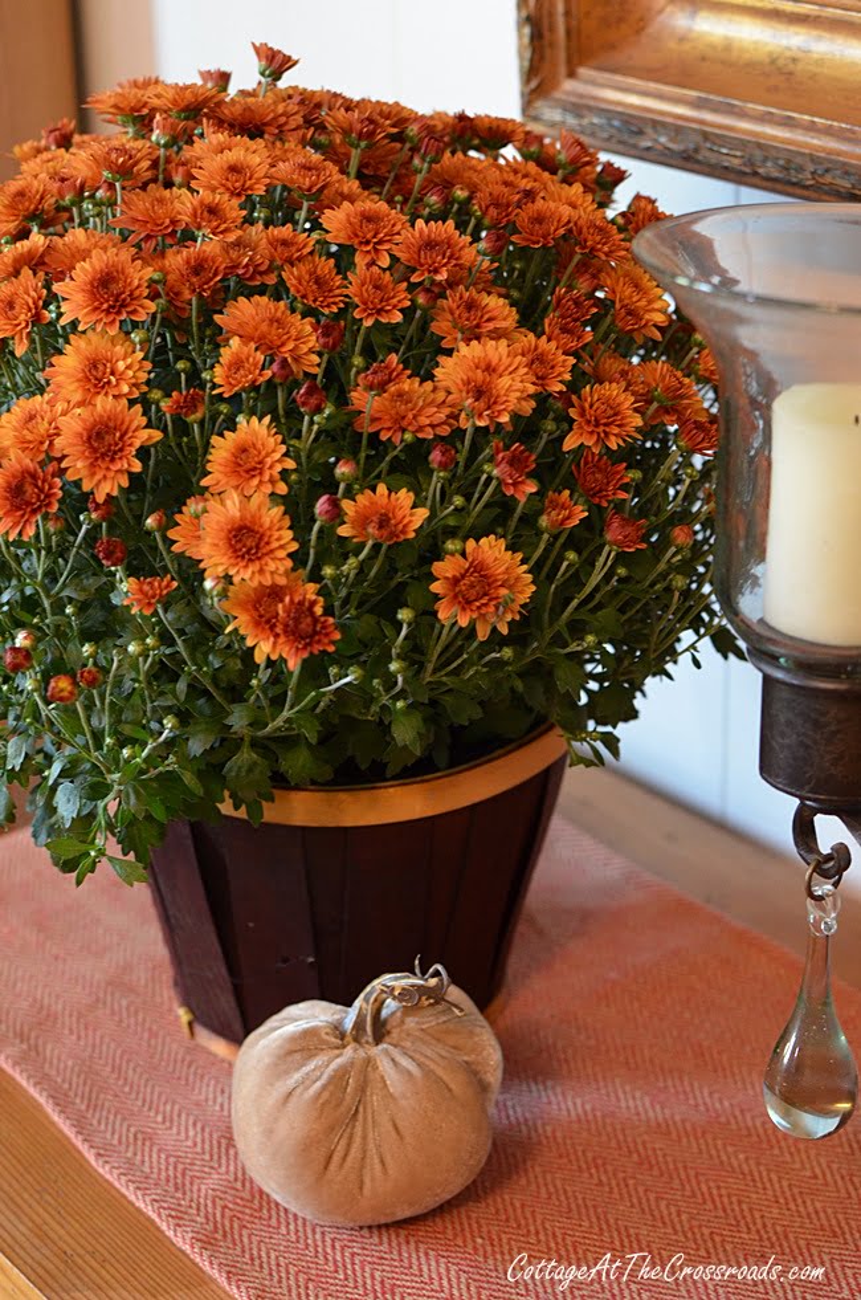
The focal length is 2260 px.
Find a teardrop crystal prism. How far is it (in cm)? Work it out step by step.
Position in the image: (813, 1046)
Edge pixels: (806, 1136), (827, 887)
Span in the image = √((827 - 806)² + (1136 - 887)²) = 250 px
True span ≈ 10.6 cm
Depth = focal length · true span / span in the image = 2260 · 10.6 / 250 = 95.8 cm
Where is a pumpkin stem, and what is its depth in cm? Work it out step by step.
Position in the image: (395, 991)
Edge pixels: (343, 1027), (447, 974)
Span in the image = √((447 - 343)² + (1027 - 974)²) = 117 px
True span ≈ 5.2 cm
Depth = focal length · true span / span in the image = 2260 · 5.2 / 117 = 100.4 cm
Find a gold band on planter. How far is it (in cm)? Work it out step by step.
Position in the image: (415, 790)
Edge pixels: (224, 814), (563, 753)
Span in the image = √((563 - 224)² + (814 - 753)²) = 344 px
True span ≈ 15.6 cm
Depth = focal length · true span / span in the image = 2260 · 15.6 / 344 = 102.5 cm
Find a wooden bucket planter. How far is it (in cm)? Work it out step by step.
Position in the image: (354, 887)
Edge pixels: (171, 954), (549, 819)
Span in the image = √((549 - 171)² + (954 - 819)²) = 401 px
True span ≈ 18.9 cm
Depth = focal length · true span / span in the image = 2260 · 18.9 / 401 = 106.5 cm
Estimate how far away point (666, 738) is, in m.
1.417
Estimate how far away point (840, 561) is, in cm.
86.6
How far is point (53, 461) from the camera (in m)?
0.942
